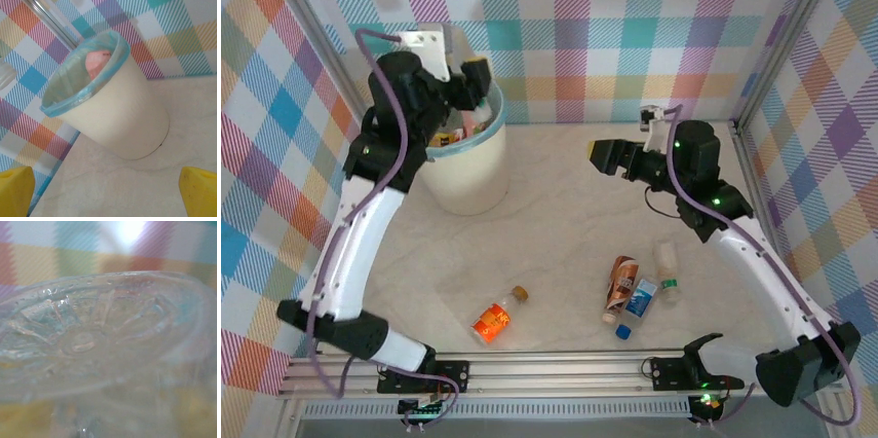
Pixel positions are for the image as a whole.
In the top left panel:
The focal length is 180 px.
[INFO] the pink label near x=98, y=63 from gripper fingertips: 32.5 centimeters
